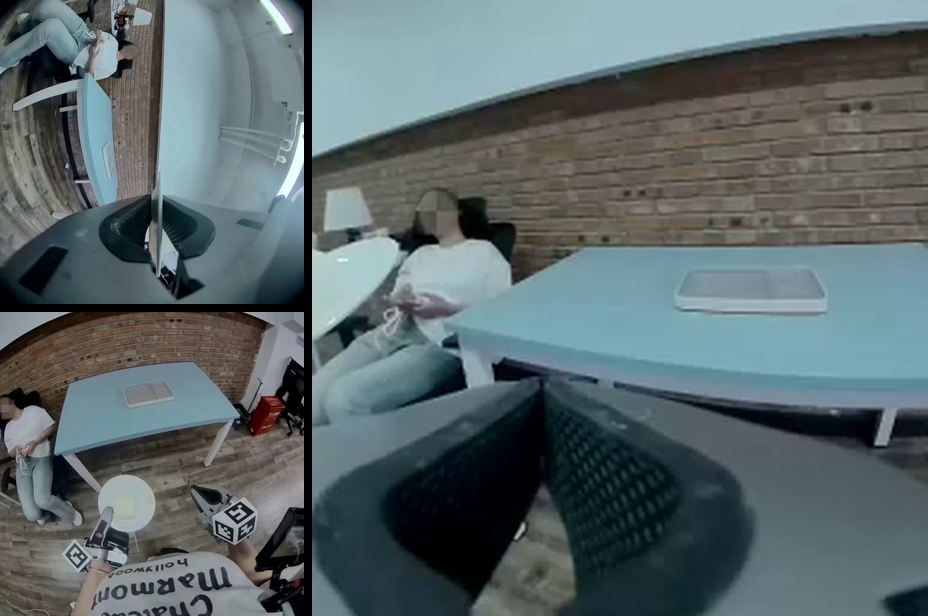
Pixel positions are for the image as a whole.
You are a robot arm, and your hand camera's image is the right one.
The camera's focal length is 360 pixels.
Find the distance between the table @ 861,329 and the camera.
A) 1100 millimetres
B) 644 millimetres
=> B) 644 millimetres
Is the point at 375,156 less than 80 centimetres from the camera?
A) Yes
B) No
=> B) No
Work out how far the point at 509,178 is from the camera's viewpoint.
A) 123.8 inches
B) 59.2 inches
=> B) 59.2 inches
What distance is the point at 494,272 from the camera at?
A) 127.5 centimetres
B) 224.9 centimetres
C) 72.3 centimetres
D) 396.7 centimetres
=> A) 127.5 centimetres
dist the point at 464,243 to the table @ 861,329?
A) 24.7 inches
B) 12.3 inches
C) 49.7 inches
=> C) 49.7 inches
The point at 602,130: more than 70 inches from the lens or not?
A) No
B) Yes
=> A) No
